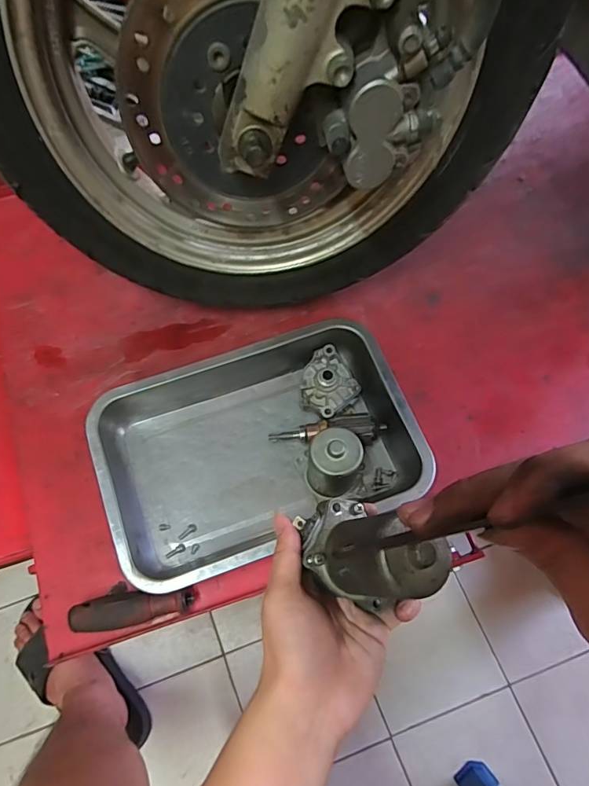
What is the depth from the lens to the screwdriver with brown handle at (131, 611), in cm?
43.9
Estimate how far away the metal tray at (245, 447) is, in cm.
48.0
